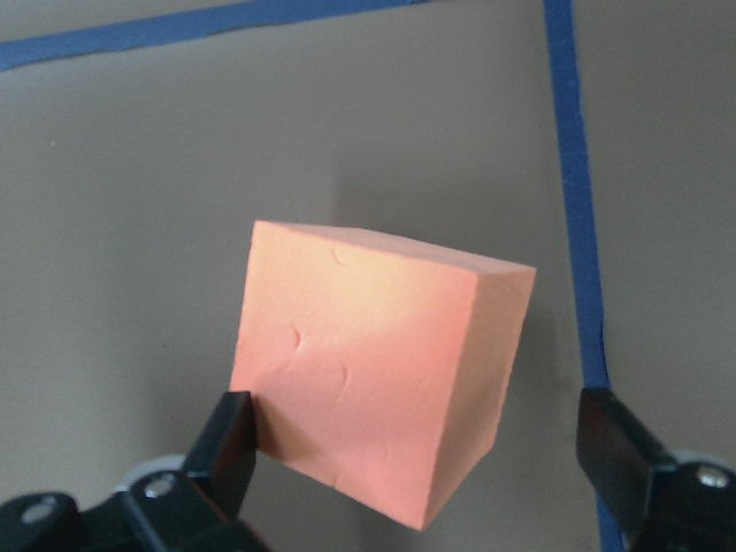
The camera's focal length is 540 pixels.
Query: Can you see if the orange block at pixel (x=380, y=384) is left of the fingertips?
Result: yes
